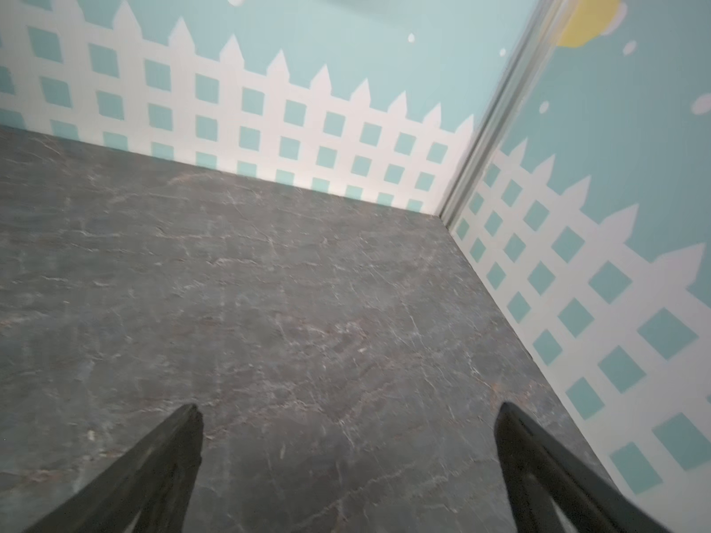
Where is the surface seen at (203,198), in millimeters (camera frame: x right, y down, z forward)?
(-187, -78, 359)

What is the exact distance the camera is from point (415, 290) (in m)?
0.35

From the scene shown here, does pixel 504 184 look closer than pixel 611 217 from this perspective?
No

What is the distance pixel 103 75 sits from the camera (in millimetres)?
367

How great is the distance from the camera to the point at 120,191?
324 millimetres

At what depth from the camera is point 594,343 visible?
12.46 inches

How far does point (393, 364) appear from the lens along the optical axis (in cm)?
26.6

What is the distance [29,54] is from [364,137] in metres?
0.43

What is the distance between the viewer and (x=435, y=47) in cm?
41.0

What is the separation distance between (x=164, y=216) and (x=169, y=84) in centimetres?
19.7

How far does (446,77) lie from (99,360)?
19.80 inches

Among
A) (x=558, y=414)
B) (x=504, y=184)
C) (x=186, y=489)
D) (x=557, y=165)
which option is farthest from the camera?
(x=504, y=184)

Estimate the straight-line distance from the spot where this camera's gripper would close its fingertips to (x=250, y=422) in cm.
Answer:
12.9

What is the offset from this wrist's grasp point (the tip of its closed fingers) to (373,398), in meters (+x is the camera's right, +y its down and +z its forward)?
(0.018, 0.049, 0.141)

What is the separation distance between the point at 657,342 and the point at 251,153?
1.692 ft

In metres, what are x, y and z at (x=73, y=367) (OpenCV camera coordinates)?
(-0.179, 0.060, 0.187)

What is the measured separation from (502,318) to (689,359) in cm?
14.9

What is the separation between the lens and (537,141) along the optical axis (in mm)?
408

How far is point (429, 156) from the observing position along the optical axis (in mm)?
505

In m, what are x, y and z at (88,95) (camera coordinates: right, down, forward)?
(-0.353, -0.212, 0.376)

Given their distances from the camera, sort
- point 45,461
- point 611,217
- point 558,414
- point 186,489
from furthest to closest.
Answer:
point 611,217, point 558,414, point 45,461, point 186,489

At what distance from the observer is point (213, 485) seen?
16.8 cm

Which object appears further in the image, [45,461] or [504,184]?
[504,184]

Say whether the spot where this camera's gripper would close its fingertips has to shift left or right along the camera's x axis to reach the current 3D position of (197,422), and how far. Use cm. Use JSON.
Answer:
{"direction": "left", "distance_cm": 4.4}

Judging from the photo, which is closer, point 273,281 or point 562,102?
point 273,281

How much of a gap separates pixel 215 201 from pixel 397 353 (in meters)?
0.27

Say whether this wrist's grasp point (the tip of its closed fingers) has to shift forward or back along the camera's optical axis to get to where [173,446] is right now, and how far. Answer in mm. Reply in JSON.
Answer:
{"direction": "back", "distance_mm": 17}
